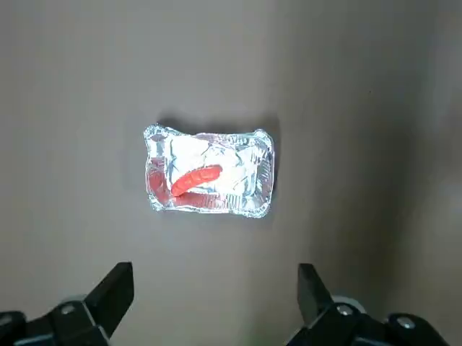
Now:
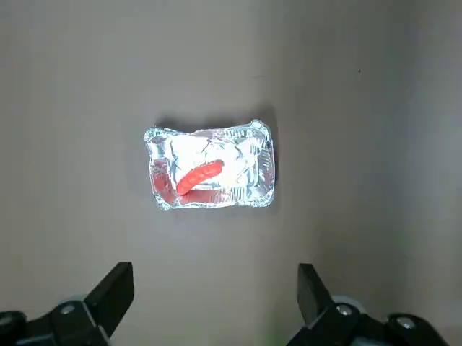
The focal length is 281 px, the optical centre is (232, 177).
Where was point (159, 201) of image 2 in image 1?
[152, 200]
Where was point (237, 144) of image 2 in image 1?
[238, 151]
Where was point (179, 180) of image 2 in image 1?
[175, 181]
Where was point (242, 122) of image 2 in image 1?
[245, 130]
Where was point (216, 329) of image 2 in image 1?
[195, 336]
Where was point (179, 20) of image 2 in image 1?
[194, 19]
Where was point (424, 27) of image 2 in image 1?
[440, 56]
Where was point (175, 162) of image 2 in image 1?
[172, 162]
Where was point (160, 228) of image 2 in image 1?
[150, 227]
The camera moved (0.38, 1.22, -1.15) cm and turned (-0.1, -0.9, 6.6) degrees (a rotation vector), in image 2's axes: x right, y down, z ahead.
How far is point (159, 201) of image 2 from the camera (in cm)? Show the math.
Same point in image 1: (152, 200)
Lens distortion: small
Corrected for the turn = (152, 200) rotated by (0.1, 0.9, -6.6) degrees = (160, 208)
Disparity in y = 208 - 201 = 7 px, too small to triangulate
Estimated depth ≈ 51.8 cm
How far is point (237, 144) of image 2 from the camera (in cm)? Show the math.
Same point in image 1: (238, 151)
Lens distortion: small
Corrected for the turn = (238, 151) rotated by (0.1, 0.9, -6.6) degrees = (239, 150)
Disparity in y = 150 - 144 = 6 px, too small to triangulate
Estimated depth ≈ 51.9 cm
